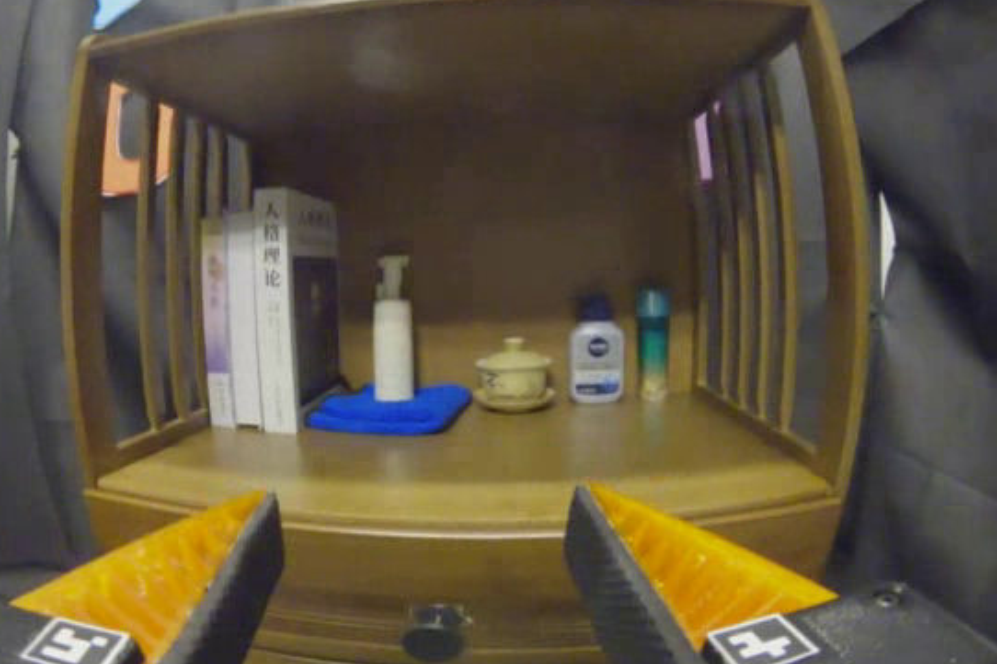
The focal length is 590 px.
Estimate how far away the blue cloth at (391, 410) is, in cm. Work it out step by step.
Actual span ≈ 15.2 cm
Opposite edges: (313, 413), (462, 409)
Span in the image = √((462 − 313)² + (413 − 409)²) = 149 px
Distance = focal length × actual span ÷ span in the image = 590 × 15.2 ÷ 149 = 60.2 cm
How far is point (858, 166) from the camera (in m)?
0.308
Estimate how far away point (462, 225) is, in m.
0.702
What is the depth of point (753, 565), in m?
0.090
